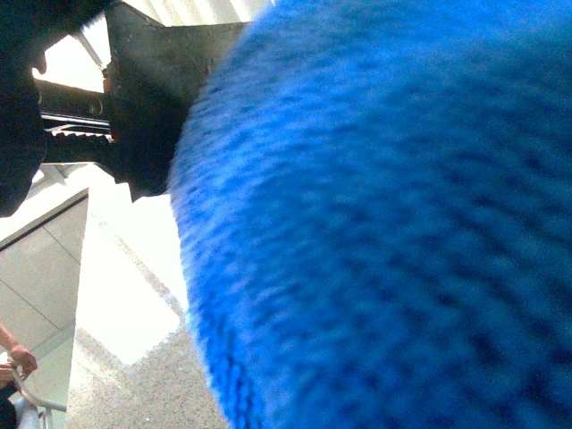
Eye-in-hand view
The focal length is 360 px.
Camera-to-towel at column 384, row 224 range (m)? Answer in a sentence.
Judging by eye, the towel at column 384, row 224 is 0.060 m from the camera.
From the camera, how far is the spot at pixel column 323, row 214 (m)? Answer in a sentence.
The image puts the spot at pixel column 323, row 214 at a depth of 0.067 m.
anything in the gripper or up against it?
fuzzy blue cloth right up close, can't confirm it's gripped
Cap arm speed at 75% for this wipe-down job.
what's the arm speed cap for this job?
75%
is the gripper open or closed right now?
Can't tell, too much of the view is blocked to see the jaws properly.
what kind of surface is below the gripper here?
speckled, stone-like surface
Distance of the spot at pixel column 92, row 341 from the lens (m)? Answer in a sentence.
The distance from the camera to the spot at pixel column 92, row 341 comes out to 0.720 m.
